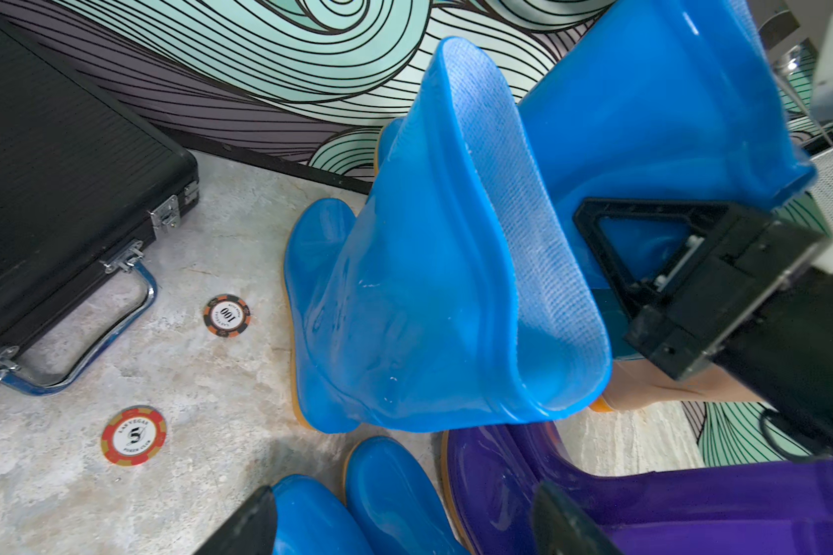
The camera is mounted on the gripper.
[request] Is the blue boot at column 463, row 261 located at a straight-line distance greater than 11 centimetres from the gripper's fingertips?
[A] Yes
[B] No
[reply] B
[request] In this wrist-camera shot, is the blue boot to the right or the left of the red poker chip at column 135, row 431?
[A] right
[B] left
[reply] A
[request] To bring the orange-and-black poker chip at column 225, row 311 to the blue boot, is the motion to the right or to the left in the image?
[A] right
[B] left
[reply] A
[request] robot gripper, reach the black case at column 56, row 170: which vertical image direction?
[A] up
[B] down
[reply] A
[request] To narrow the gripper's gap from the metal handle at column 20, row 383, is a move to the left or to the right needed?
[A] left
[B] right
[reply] A
